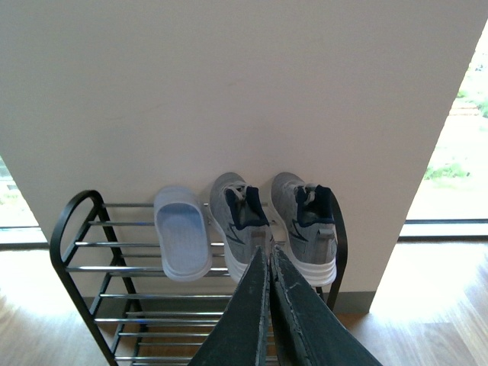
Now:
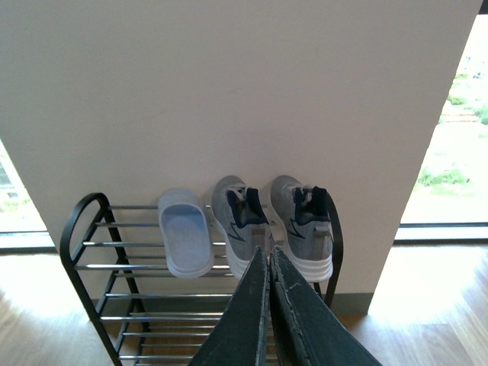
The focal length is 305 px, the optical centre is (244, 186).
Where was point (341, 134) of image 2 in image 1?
[346, 129]
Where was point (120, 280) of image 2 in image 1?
[115, 280]
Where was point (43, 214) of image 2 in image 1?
[34, 211]
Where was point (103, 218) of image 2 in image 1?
[97, 216]
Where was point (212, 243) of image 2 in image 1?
[210, 244]
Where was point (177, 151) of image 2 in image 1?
[173, 146]
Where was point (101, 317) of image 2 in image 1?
[94, 319]
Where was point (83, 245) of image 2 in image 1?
[75, 245]
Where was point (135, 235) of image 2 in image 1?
[131, 233]
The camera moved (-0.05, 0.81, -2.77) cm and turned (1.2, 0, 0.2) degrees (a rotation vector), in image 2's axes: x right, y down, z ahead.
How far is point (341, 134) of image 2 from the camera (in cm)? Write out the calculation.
In image 1: (346, 129)
Lens distortion: small
Without the rotation = (346, 129) rotated by (-1.2, 0, -0.2) degrees = (345, 135)
Shift in x = 345 - 341 = 4 px, too small to triangulate
Depth ≈ 61.3 cm
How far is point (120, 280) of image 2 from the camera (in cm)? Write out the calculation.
In image 1: (115, 280)
Lens distortion: small
Without the rotation = (115, 280) rotated by (-1.2, 0, -0.2) degrees = (114, 287)
Shift in y = 287 - 280 = 7 px, too small to triangulate
Depth ≈ 81.8 cm
